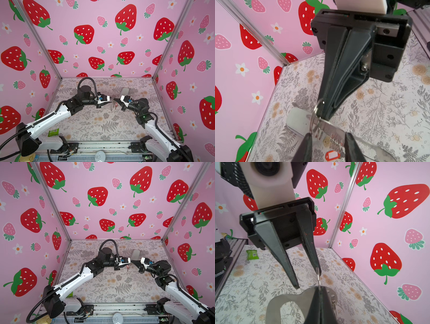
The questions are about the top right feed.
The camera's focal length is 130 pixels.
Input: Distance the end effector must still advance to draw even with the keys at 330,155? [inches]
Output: The keys at 330,155: 6.4in.
